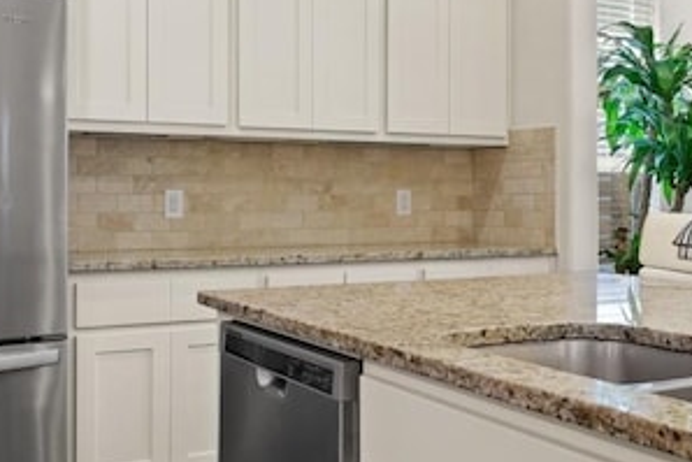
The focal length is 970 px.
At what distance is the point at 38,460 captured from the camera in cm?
312

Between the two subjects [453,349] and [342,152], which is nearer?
[453,349]

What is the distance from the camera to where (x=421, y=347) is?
1491mm

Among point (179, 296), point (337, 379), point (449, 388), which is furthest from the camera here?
point (179, 296)

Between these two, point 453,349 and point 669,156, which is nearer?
point 453,349

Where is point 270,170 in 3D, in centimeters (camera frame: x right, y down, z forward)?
(-33, -27, 428)

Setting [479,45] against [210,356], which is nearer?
[210,356]

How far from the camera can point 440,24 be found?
4.29 metres

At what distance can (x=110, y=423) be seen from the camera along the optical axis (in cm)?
342

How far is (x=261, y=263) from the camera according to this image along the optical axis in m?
3.65

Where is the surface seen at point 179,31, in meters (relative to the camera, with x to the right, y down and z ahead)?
(-0.63, -0.76, 3.74)

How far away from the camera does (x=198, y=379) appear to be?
3.55 meters

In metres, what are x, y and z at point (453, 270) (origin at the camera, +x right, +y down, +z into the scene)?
(0.45, 0.16, 4.02)

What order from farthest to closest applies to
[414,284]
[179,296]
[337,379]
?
1. [179,296]
2. [414,284]
3. [337,379]

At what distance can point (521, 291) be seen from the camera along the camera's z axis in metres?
2.27

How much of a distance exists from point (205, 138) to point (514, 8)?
1567 millimetres

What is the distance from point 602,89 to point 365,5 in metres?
1.34

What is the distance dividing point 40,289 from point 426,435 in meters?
1.99

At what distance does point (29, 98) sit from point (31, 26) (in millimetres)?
224

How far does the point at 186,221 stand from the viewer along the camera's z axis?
4.09m

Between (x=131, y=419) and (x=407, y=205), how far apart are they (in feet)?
5.72

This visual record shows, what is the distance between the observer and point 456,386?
1.34 metres

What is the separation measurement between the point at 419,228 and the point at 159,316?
1.58 m
